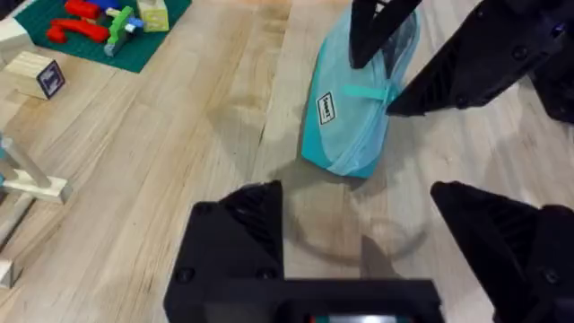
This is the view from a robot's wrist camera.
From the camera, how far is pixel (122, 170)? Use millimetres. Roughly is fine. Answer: 292
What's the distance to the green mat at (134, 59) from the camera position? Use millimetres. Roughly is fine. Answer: 368
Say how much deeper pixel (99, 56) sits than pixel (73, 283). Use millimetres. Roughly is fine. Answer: 127
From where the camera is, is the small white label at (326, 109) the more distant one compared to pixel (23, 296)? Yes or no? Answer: Yes.
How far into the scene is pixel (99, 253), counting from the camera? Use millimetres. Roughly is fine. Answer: 249
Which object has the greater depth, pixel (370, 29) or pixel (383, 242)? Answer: pixel (383, 242)
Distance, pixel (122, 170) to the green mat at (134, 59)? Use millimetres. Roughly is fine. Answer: 147
